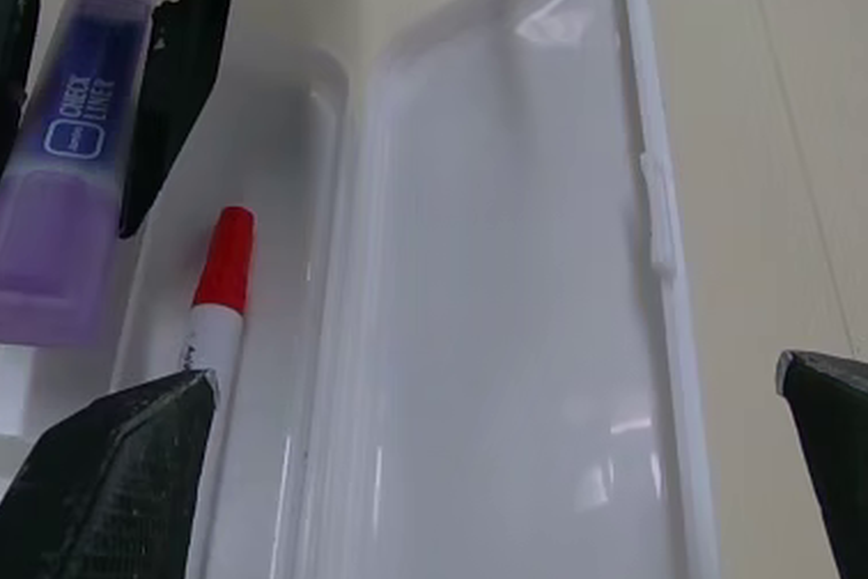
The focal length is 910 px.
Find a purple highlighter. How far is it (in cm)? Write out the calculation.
Position in the image: (37, 288)
Edges: (10, 159), (123, 179)
Span in pixels = sqrt((123 - 10)^2 + (179 - 159)^2) = 115 px
True span ≈ 2.4 cm
Distance = focal length * true span / span in pixels = 910 * 2.4 / 115 = 19.0 cm
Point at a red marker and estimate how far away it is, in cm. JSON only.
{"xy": [221, 299], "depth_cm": 23.3}
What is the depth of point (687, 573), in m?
0.151
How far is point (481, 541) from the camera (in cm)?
18.5
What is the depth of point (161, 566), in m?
0.084
